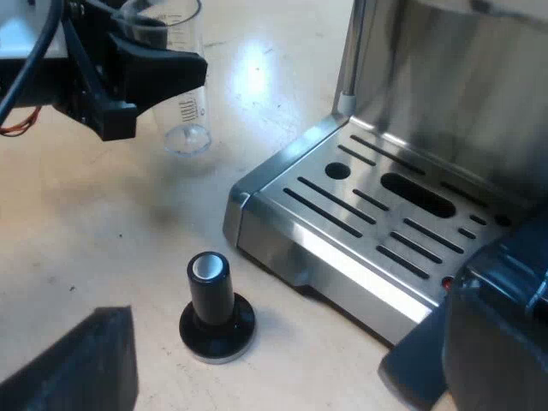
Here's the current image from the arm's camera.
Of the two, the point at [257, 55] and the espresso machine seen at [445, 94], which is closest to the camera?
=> The espresso machine seen at [445, 94]
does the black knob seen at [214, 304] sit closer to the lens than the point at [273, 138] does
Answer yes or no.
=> Yes
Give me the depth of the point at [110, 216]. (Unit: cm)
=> 42.4 cm
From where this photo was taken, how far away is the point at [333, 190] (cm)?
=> 36.4 cm
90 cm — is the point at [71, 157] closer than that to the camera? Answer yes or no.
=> Yes
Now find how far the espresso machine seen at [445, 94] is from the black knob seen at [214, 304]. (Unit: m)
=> 0.205 m
